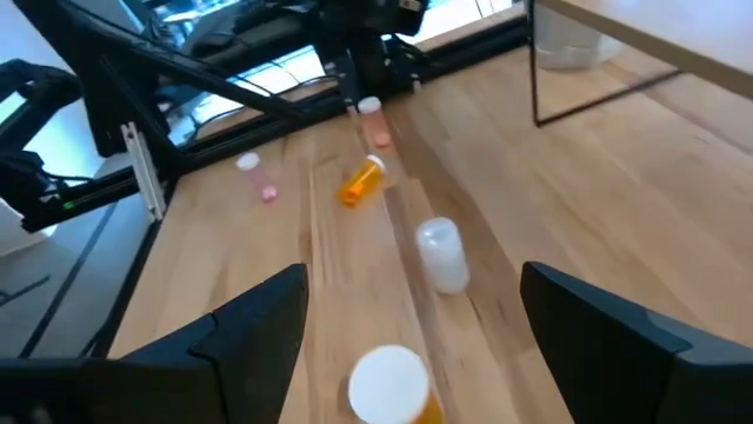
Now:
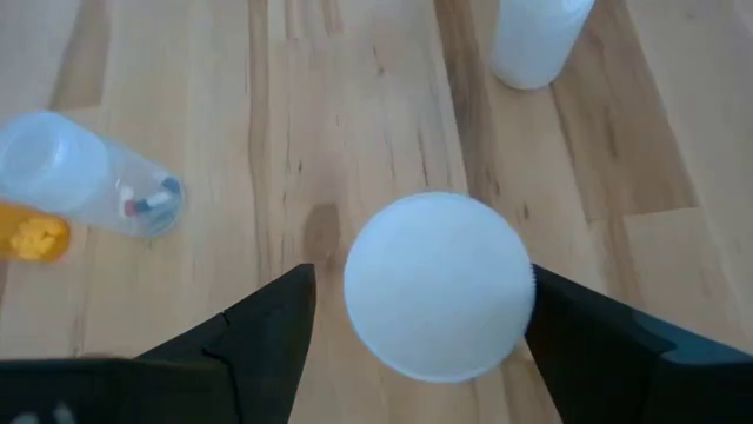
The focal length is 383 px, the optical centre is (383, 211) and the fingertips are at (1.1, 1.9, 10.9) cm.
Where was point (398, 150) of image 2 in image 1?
[387, 339]
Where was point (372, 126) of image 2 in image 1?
[372, 328]
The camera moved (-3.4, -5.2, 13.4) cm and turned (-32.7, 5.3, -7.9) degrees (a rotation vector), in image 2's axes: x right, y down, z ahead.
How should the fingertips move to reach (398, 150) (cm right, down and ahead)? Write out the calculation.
In image 1: (387, 339)
Lens distortion: small
With the camera's turn undone = (387, 339) rotated by (32.7, -5.3, 7.9) degrees = (349, 111)
Parallax in x = 349 − 398 = -49 px
Pixels from centre = 349 − 383 = -34 px
Depth = (focal length × move right − pixels from centre × move ahead) ÷ parallax = (383 × (-3.4) − (-34) × 13.4) ÷ (-49) = (-1302.2 − (-455.6)) ÷ (-49) = -846.6 ÷ (-49) = 17.3 cm
Right of the camera = (x − centre x) × depth ÷ focal length = (398 − 383) × 17.3 ÷ 383 = 0.7 cm
Down from the camera = (y − centre y) × depth ÷ focal length = (150 − 211) × 17.3 ÷ 383 = -2.8 cm
From the fingertips = (right, down, depth) − fingertips = (0.7, -2.8, 17.3) − (1.1, 1.9, 10.9) = (-0.4, -4.7, 6.4) cm
If I closed now, would that point be between the fingertips? no
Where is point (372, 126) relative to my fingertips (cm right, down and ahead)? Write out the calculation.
In image 1: (372, 328)
Lens distortion: small
With the camera's turn undone = (372, 328) rotated by (32.7, -5.3, 7.9) degrees = (335, 99)
Parallax in x = 335 − 372 = -37 px
Pixels from centre = 335 − 383 = -48 px
Depth = (focal length × move right − pixels from centre × move ahead) ÷ parallax = (383 × (-3.4) − (-48) × 13.4) ÷ (-37) = (-1302.2 − (-643.2)) ÷ (-37) = -659 ÷ (-37) = 17.8 cm
Right of the camera = (x − centre x) × depth ÷ focal length = (372 − 383) × 17.8 ÷ 383 = -0.5 cm
Down from the camera = (y − centre y) × depth ÷ focal length = (126 − 211) × 17.8 ÷ 383 = -4.0 cm
From the fingertips = (right, down, depth) − fingertips = (-0.5, -4.0, 17.8) − (1.1, 1.9, 10.9) = (-1.6, -5.9, 6.9) cm
If I closed now, would that point be between the fingertips? no
